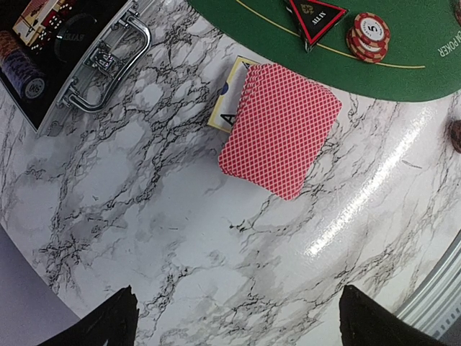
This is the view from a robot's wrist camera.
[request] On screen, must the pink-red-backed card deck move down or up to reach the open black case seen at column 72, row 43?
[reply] Up
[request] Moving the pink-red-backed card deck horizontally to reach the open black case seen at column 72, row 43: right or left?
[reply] Left
